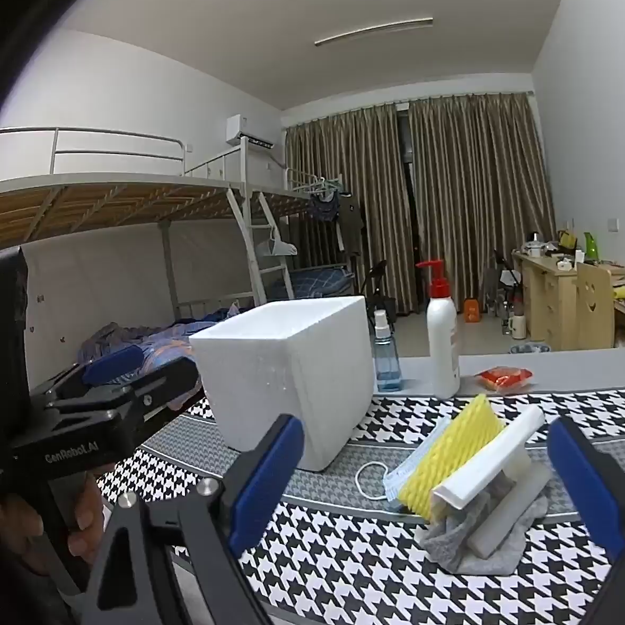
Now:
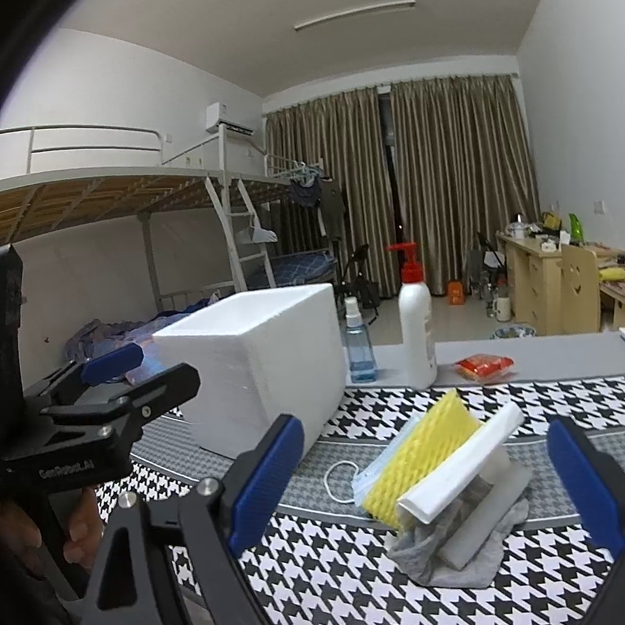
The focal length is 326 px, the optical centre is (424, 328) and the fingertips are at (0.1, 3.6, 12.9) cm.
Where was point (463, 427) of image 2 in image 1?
[489, 427]
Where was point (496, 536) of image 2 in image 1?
[519, 528]
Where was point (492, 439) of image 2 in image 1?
[516, 437]
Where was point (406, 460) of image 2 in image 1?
[439, 456]
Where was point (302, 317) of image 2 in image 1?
[339, 326]
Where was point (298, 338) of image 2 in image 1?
[334, 346]
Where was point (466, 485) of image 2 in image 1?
[493, 478]
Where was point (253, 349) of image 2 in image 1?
[294, 353]
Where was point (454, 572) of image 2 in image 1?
[481, 560]
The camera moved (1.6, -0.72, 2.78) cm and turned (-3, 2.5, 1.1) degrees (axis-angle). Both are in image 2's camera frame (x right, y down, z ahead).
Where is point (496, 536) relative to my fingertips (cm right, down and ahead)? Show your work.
In image 1: (519, 528)
Lens distortion: significant, but it mostly cancels in the depth
Without the rotation = (519, 528) rotated by (3, -2.5, -1.1) degrees = (505, 501)
Disparity in y = 501 − 536 = -35 px
Pixels from centre = 501 − 328 = 173 px
Depth = (focal length × move down − pixels from centre × move ahead) / disparity = (326 × (-0.72) − 173 × 2.78) / (-35) = (-234.72 − 480.94) / (-35) = -715.66 / (-35) = 20.4 cm
Right of the camera ≈ 5.5 cm
Down from the camera ≈ 15.7 cm
Offset = (right, down, depth) − fingertips = (5.5, 15.7, 20.4) − (0.1, 3.6, 12.9) = (5.4, 12.1, 7.5) cm
Between the fingers? no
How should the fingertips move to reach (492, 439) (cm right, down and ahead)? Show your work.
In image 1: (516, 437)
Lens distortion: small
Without the rotation = (516, 437) rotated by (3, -2.5, -1.1) degrees = (501, 416)
Disparity in y = 416 − 439 = -23 px
Pixels from centre = 416 − 328 = 88 px
Depth = (focal length × move down − pixels from centre × move ahead) / disparity = (326 × (-0.72) − 88 × 2.78) / (-23) = (-234.72 − 244.64) / (-23) = -479.36 / (-23) = 20.8 cm
Right of the camera ≈ 4.6 cm
Down from the camera ≈ 7.5 cm
Offset = (right, down, depth) − fingertips = (4.6, 7.5, 20.8) − (0.1, 3.6, 12.9) = (4.5, 3.9, 7.9) cm
Between the fingers? no
